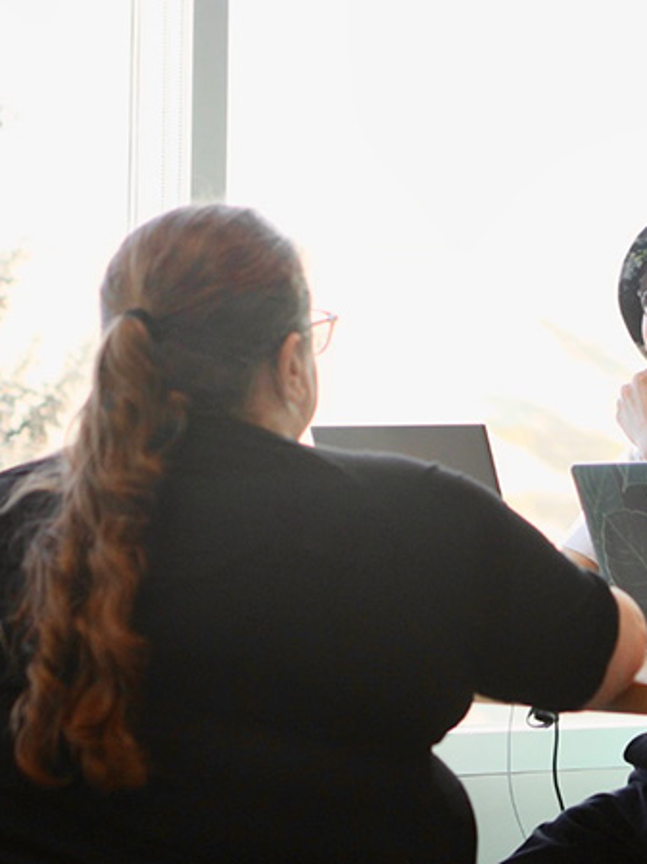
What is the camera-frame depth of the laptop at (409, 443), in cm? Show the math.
Edge pixels: (312, 427), (498, 478)
Physical size parallel to the image plane ≈ 25.0 cm
Apparent size = sqrt((498 - 312)^2 + (478 - 427)^2) = 193 px
Focal length ≈ 3660 px
Depth = focal length * physical size / apparent size = 3660 * 25.0 / 193 = 474.1 cm
